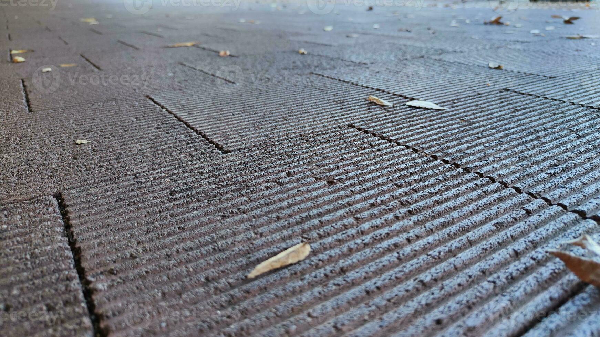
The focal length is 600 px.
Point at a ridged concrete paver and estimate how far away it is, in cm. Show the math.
Location: (430, 78)
Edges: (317, 73), (540, 78)
Size in the image = sqrt((540 - 317)^2 + (78 - 73)^2) = 223 px
Physical size ≈ 40.1 cm
Depth = focal length * physical size / size in the image = 600 * 40.1 / 223 = 107.9 cm
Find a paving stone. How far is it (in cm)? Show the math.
Location: (271, 112)
Edges: (154, 100), (397, 98)
Size in the image = sqrt((397 - 154)^2 + (100 - 98)^2) = 243 px
Physical size ≈ 37.0 cm
Depth = focal length * physical size / size in the image = 600 * 37.0 / 243 = 91.4 cm
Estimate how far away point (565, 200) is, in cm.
64.0
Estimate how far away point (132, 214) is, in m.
0.631
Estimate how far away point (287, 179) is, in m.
0.691
